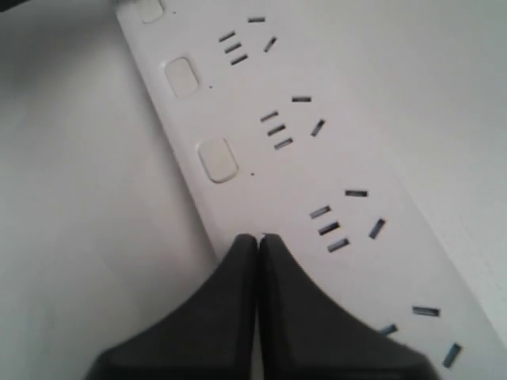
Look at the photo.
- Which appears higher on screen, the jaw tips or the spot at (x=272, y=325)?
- the jaw tips
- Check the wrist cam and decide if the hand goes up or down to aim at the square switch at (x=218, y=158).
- up
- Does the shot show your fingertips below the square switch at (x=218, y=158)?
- yes
